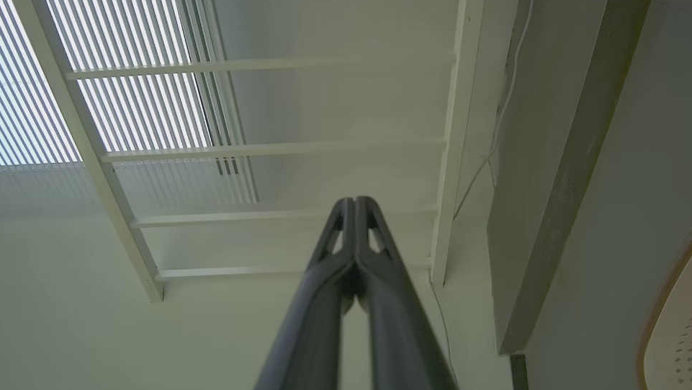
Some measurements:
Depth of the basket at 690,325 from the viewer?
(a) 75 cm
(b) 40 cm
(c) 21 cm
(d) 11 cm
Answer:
b
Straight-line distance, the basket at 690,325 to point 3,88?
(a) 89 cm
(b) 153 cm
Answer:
b
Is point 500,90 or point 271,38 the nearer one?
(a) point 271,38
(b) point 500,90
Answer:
a
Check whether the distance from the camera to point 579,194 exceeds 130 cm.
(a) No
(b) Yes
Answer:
a
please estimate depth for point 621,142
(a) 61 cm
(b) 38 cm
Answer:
a
